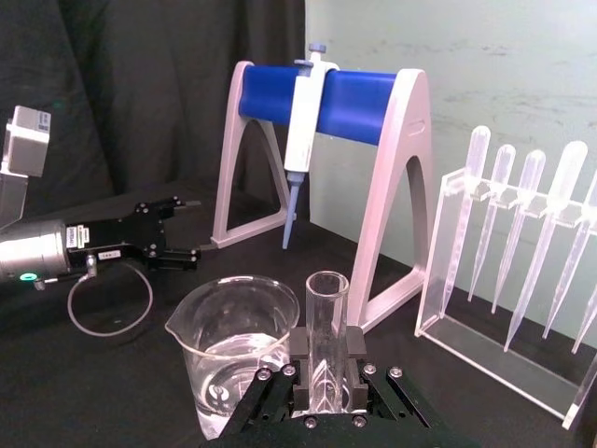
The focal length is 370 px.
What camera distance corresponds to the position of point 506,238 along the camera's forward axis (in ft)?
2.38

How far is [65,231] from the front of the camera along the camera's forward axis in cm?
37.9

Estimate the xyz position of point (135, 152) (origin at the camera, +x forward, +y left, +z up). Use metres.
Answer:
(0.815, 0.361, 0.161)

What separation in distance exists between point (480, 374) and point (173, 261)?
34.2 cm

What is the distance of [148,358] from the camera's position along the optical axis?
39.2 centimetres

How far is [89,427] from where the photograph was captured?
323 mm

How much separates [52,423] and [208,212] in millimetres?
448

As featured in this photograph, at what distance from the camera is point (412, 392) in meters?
0.13

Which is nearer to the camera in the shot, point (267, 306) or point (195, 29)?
point (267, 306)

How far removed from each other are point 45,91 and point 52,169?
0.472 ft

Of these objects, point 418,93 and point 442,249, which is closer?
point 418,93

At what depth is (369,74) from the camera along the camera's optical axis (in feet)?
1.23

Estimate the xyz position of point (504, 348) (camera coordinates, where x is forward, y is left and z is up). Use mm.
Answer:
(376, -213, -128)

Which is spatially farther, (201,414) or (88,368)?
(88,368)

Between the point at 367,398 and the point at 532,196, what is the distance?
248mm

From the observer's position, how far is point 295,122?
0.41 meters

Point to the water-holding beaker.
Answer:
(234,337)

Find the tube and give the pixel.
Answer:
[326, 302]

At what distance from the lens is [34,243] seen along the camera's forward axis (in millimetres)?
353
